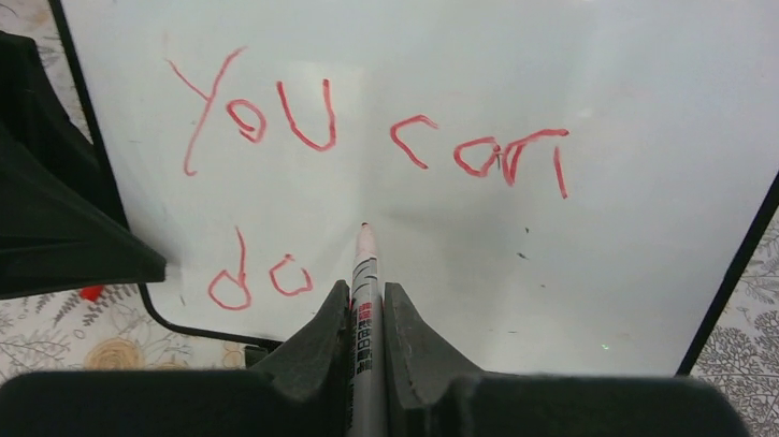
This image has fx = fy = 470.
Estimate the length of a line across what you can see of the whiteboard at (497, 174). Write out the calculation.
True size ≈ 29.1 cm
Opposite edges: (114, 174), (776, 174)
Apparent size = 776 − 114 = 662 px
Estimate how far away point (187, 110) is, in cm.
20.3
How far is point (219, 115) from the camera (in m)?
0.202
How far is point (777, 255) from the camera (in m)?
0.297
